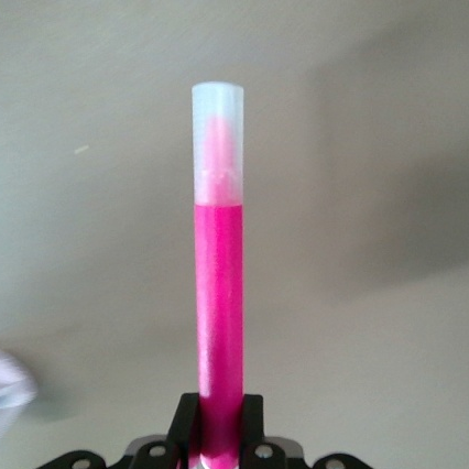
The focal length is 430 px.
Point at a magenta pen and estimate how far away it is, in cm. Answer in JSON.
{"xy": [217, 105], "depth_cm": 12.4}
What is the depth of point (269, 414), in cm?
34.6
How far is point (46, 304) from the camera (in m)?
0.334
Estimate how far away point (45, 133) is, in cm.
25.3
